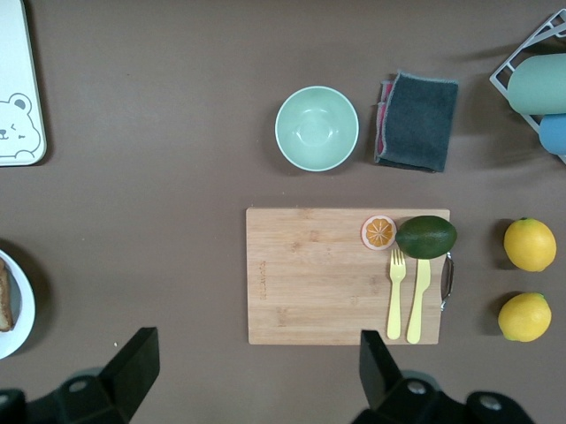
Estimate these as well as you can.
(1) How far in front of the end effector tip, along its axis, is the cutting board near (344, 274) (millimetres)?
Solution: About 400 millimetres.
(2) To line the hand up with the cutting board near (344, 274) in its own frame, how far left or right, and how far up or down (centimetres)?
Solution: 11.4 centimetres to the right, 8.9 centimetres down.
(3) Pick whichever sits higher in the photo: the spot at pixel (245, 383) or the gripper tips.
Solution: The gripper tips.
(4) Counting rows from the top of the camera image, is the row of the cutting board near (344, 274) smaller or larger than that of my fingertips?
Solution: Smaller.
